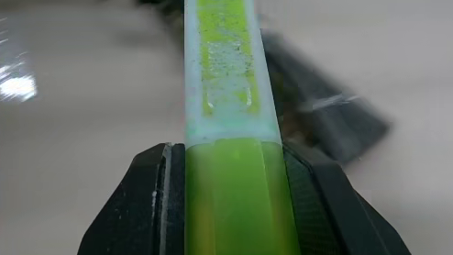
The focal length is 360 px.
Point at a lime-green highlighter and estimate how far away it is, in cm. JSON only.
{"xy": [243, 254], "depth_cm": 7.1}
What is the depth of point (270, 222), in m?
0.073
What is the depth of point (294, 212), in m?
0.078
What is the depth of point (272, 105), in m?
0.098
